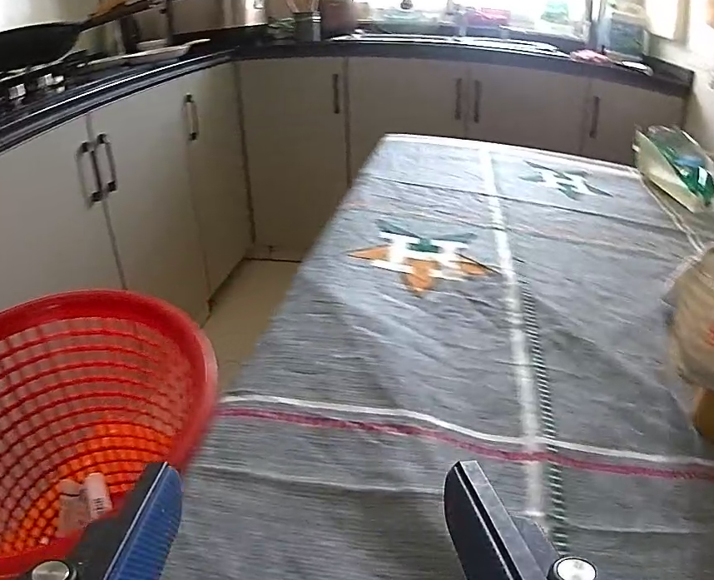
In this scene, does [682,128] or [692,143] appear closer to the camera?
[692,143]

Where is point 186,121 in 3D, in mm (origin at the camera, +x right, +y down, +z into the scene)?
(-449, -465, 1277)

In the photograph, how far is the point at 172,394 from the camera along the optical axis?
11.26 inches

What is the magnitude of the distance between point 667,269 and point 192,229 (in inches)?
49.55

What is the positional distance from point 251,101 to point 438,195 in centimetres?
130.5

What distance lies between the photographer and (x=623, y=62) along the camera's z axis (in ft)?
4.55

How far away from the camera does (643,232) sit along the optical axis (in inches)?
16.95

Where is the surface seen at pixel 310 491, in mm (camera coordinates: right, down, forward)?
(-17, 78, 186)

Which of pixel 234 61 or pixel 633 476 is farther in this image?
pixel 234 61

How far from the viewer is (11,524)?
27.9cm

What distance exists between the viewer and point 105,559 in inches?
2.76

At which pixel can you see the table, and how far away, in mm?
(360, 365), 249 mm

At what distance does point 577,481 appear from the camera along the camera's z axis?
0.633ft

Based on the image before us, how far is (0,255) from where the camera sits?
0.69 meters

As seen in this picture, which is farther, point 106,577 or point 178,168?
point 178,168

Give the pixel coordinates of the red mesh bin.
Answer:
(27, 423)

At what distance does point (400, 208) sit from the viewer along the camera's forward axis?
0.43 m

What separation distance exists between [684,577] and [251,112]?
167.6 cm

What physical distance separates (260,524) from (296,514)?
1.4cm
